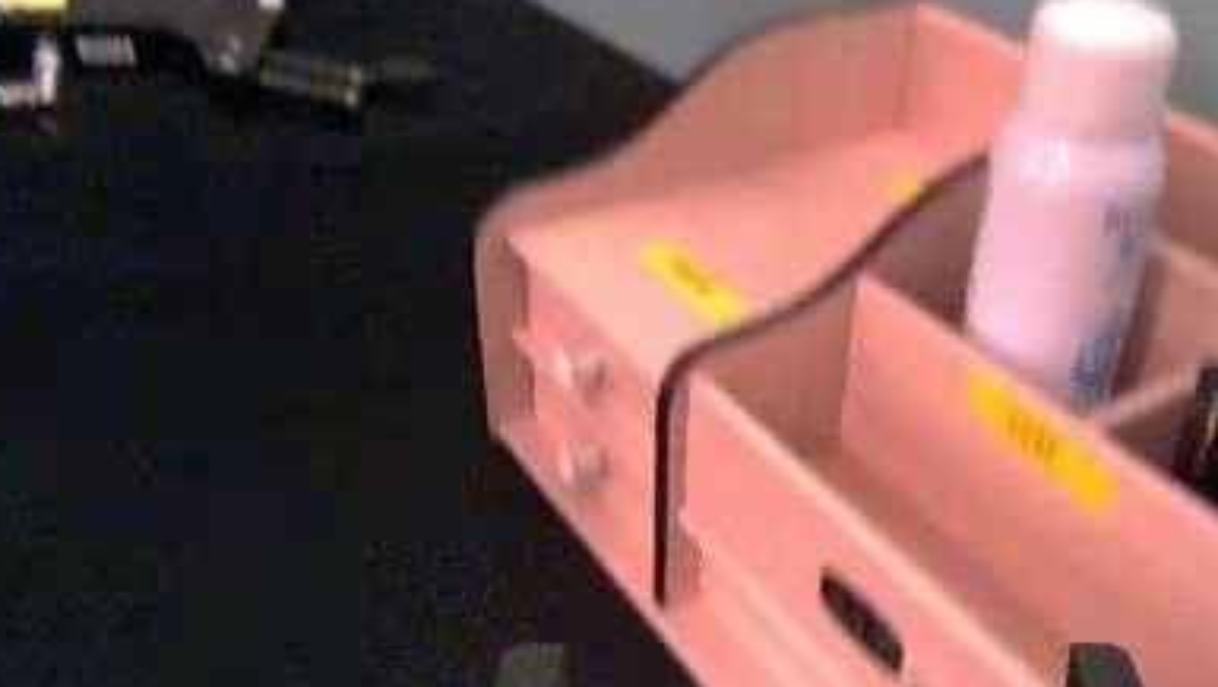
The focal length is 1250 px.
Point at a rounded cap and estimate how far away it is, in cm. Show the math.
Pixel: (1105, 42)
Opposite edges: (1031, 52), (1172, 72)
Apparent size = √((1172 - 1031)² + (72 - 52)²) = 142 px
Actual size ≈ 3.3 cm
Distance from the camera = focal length · actual size / apparent size = 1250 · 3.3 / 142 = 29.0 cm
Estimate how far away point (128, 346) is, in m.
0.485
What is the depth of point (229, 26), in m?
0.435
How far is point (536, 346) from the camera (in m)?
0.422
